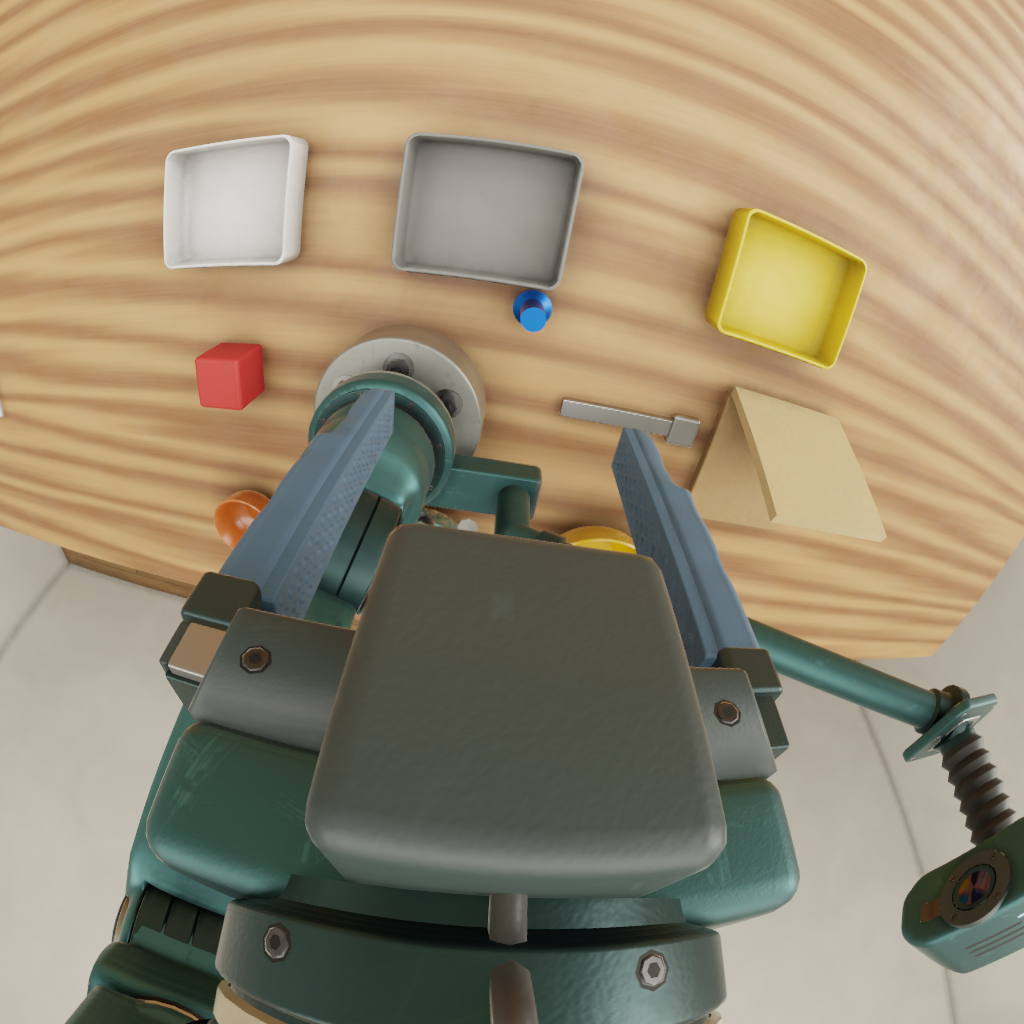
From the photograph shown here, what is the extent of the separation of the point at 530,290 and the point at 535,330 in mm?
48

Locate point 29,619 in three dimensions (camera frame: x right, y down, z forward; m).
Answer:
(-2.301, 0.513, 1.372)

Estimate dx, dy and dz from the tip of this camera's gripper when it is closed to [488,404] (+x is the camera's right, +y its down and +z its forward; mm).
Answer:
(-19, -68, 256)

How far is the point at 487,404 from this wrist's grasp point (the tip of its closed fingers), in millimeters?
266

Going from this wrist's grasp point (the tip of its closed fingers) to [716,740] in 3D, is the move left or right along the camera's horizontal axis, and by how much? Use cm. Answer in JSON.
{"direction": "right", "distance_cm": 3.0}

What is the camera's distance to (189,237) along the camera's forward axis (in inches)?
12.33

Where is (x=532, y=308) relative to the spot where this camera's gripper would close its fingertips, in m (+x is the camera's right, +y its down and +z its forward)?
(0.017, -0.118, 0.156)

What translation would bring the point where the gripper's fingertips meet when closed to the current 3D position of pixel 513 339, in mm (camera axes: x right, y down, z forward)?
(3, -117, 220)

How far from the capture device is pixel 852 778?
4.932 feet

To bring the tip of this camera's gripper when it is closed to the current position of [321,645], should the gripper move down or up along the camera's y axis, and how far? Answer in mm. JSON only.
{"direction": "down", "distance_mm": 48}

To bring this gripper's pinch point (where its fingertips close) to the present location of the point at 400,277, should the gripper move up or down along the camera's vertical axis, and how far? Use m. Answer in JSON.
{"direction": "up", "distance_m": 0.165}

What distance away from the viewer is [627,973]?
2.5 centimetres

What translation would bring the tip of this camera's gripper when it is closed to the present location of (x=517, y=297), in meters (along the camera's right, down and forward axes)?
(0.006, -0.143, 0.189)

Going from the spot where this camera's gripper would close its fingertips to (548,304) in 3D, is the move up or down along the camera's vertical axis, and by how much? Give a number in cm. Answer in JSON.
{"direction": "up", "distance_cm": 13.8}

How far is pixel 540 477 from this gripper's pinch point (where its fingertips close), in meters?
0.205

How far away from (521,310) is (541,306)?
0.016m

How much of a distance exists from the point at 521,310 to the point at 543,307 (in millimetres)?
18

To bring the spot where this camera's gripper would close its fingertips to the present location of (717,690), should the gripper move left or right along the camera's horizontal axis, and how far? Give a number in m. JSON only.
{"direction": "right", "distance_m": 0.033}

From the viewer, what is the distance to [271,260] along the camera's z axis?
31.7cm

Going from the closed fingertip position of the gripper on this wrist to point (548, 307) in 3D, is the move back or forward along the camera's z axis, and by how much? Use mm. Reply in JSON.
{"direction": "forward", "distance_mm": 192}
